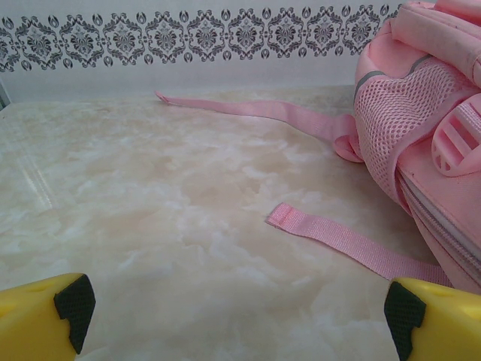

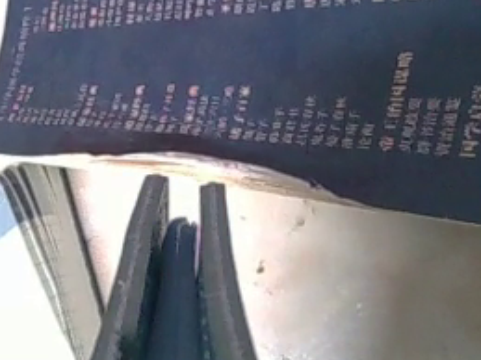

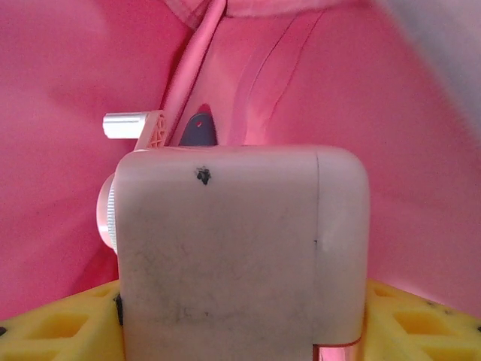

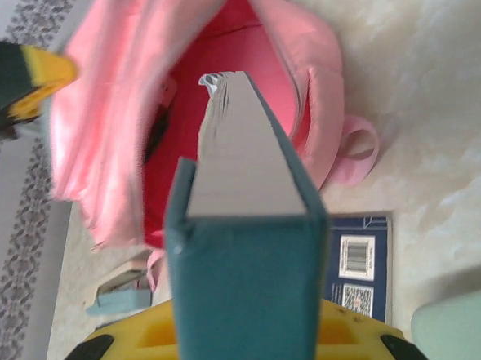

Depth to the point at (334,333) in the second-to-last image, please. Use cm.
6 cm
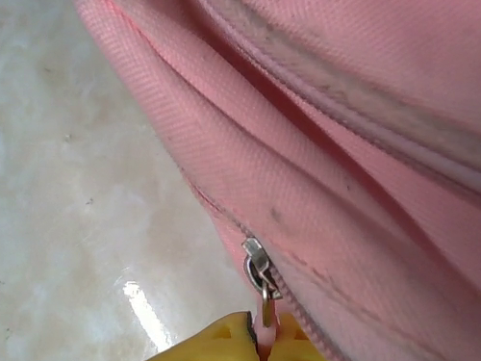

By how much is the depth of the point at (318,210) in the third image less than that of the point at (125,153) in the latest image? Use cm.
11 cm
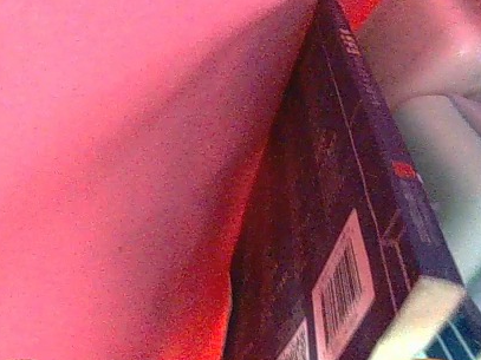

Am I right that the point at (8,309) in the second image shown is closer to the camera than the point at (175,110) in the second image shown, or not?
no
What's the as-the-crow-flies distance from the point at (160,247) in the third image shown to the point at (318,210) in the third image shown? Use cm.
4 cm
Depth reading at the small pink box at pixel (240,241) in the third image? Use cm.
7 cm
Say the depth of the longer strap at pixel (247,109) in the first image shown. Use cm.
38 cm
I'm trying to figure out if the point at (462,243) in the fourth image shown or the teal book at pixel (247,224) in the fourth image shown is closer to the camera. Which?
the teal book at pixel (247,224) in the fourth image shown
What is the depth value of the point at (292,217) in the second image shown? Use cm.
16 cm
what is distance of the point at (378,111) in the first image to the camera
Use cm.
21 cm
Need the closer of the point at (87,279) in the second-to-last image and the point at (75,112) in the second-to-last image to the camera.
the point at (87,279) in the second-to-last image
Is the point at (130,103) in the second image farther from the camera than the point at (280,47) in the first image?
no
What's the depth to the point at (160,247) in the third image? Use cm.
7 cm
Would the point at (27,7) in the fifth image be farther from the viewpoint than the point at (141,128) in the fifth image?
yes
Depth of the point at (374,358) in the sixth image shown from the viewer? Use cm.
9 cm
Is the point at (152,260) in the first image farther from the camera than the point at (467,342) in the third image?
yes
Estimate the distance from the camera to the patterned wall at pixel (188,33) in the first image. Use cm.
43 cm
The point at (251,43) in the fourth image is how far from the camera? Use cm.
39 cm
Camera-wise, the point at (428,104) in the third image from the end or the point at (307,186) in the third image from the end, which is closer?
the point at (307,186) in the third image from the end
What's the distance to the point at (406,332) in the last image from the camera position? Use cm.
9 cm
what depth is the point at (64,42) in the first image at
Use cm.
42 cm
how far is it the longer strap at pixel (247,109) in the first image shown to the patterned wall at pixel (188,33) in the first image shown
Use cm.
16 cm
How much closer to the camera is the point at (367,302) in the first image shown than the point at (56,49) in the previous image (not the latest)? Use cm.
3 cm
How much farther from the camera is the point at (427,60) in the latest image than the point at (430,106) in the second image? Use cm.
7 cm
